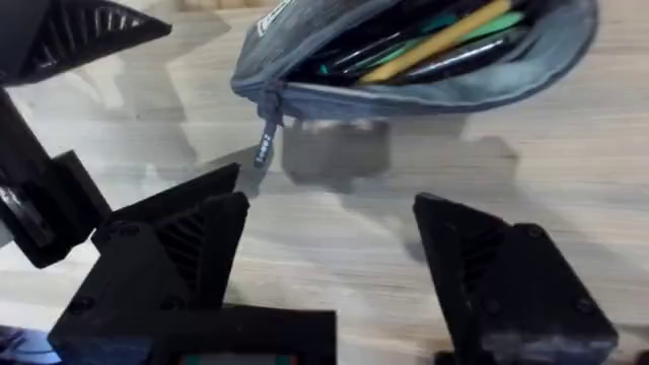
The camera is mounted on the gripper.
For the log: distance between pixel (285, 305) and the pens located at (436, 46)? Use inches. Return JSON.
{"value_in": 11.2}

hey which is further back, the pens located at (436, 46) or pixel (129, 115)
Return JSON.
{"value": "pixel (129, 115)"}

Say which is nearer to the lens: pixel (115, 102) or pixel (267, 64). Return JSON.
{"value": "pixel (267, 64)"}

